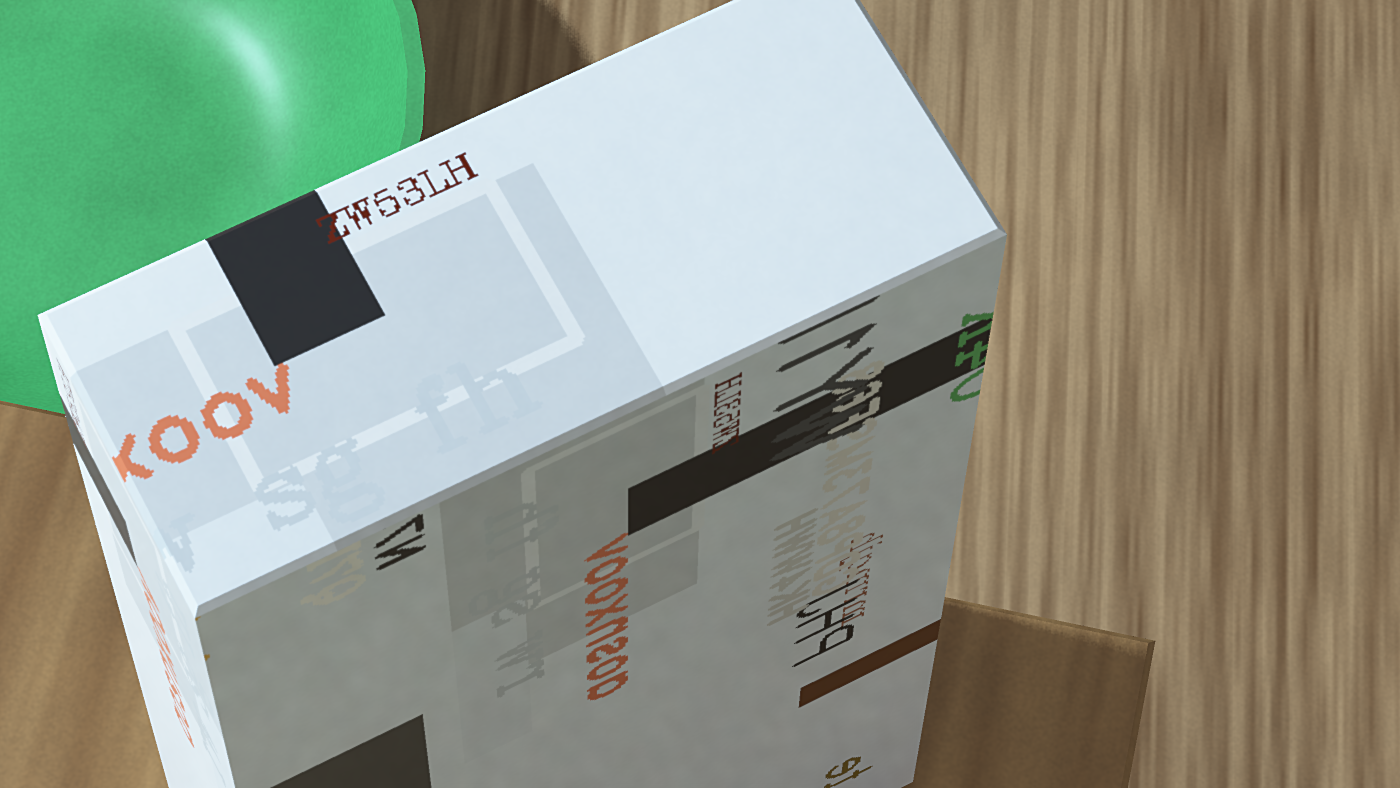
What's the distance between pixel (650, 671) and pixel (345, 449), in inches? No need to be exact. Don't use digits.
Three inches

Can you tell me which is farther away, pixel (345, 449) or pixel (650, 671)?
Pixel (650, 671)

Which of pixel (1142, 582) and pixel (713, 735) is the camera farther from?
Pixel (1142, 582)

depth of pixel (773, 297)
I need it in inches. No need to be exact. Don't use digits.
Eighteen inches

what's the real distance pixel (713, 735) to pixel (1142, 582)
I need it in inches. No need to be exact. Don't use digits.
Seven inches

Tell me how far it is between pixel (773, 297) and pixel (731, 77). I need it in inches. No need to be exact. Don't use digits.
One inch

